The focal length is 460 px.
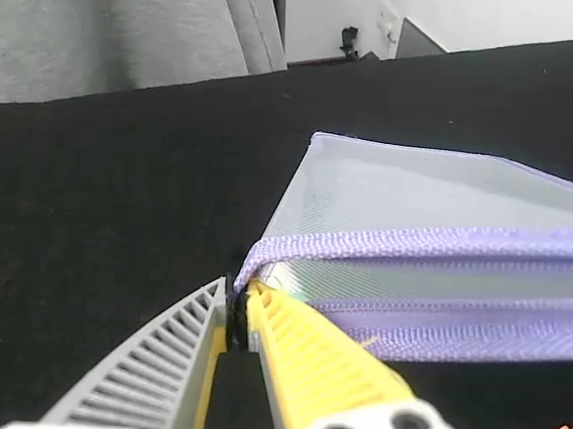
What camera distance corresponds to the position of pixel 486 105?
1.224 feet

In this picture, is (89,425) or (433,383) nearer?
(89,425)

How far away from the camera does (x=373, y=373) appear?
0.304 feet

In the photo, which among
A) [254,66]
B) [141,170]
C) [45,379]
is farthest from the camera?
[254,66]

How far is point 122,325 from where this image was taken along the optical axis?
0.766 ft

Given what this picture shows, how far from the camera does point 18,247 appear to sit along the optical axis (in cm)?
26.9

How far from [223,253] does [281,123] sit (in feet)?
0.45

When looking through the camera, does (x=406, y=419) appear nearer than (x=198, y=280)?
Yes

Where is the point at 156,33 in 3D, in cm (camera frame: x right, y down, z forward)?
(-15.1, -21.1, 53.0)

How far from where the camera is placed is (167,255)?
0.872 ft

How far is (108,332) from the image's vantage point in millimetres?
231

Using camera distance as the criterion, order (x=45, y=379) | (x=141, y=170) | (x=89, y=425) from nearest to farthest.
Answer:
1. (x=89, y=425)
2. (x=45, y=379)
3. (x=141, y=170)

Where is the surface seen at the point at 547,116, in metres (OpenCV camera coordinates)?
(0.204, -0.077, 0.361)

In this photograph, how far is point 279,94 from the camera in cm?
38.8

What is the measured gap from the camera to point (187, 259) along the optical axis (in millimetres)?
264

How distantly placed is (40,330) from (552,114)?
38.3 centimetres

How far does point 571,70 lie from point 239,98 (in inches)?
11.55

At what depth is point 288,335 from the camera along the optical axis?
11.0 centimetres

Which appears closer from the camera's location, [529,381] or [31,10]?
[529,381]

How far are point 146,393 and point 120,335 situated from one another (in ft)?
0.52

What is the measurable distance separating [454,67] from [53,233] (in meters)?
0.35

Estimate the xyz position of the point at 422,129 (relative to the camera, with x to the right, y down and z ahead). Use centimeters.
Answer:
(10.4, -6.5, 35.2)

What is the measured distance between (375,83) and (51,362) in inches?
12.58
